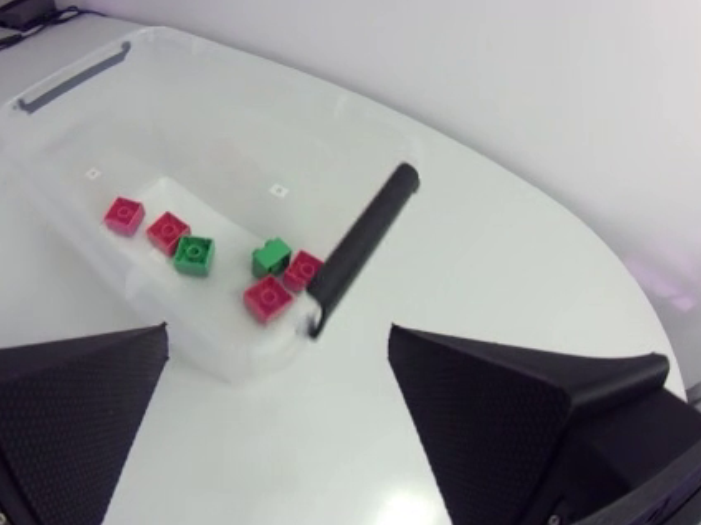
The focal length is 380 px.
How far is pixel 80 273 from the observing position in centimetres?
30.1

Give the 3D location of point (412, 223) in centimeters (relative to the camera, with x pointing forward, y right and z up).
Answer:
(43.9, 7.4, 4.5)

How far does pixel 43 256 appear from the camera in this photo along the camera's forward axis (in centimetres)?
29.6

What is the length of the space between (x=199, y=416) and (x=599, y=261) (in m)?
0.58

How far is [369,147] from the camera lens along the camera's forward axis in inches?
9.90

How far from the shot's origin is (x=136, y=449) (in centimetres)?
23.8

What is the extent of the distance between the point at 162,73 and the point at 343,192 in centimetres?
20.6

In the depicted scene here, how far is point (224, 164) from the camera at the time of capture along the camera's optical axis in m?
0.33

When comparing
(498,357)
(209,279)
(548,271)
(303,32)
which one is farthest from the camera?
(303,32)

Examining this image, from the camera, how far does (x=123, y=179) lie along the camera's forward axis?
35.7 cm

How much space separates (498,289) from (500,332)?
0.06 meters

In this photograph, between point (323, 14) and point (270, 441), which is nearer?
point (270, 441)

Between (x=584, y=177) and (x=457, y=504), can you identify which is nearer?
(x=457, y=504)

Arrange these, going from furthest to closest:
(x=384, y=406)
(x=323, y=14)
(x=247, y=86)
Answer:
1. (x=323, y=14)
2. (x=384, y=406)
3. (x=247, y=86)

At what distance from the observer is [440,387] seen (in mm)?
81

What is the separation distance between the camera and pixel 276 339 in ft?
0.46

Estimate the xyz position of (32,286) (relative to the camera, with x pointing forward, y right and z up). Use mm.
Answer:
(277, -314, -30)

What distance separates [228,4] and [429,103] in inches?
15.48

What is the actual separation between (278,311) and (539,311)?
31.1cm

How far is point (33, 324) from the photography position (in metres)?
0.26

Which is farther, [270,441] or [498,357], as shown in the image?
[270,441]

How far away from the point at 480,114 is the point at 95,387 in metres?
0.59

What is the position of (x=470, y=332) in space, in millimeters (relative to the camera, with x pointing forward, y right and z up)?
(377, 127, -73)
